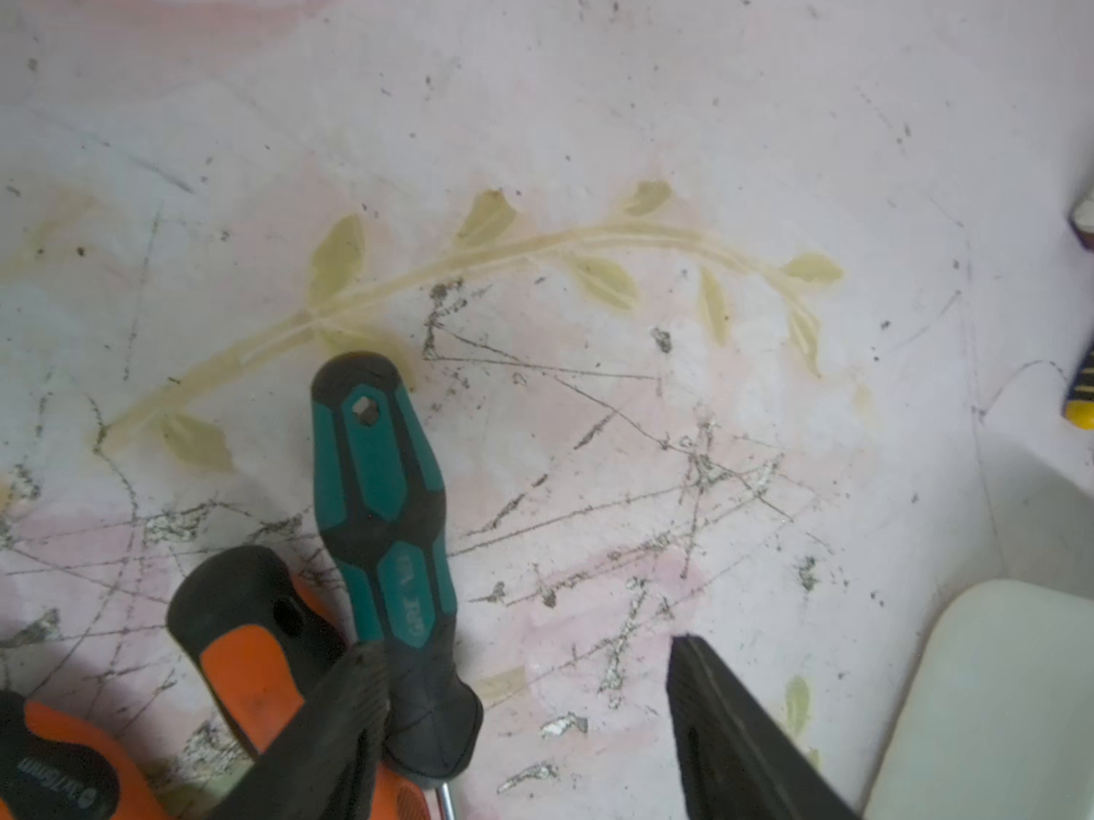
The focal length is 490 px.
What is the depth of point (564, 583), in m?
0.168
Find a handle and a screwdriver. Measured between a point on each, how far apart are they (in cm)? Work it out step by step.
Handle: at (8, 770), depth ≈ 10.7 cm
Screwdriver: at (378, 484), depth ≈ 11.8 cm
Offset in the image plane ≈ 9.6 cm
Depth offset = 11.8 - 10.7 = 1.1 cm
Distance = √(offset in the image plane² + depth offset²) = √(9.6² + 1.1²) = 9.7 cm
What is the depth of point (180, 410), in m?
0.132
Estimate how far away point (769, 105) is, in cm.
18.0
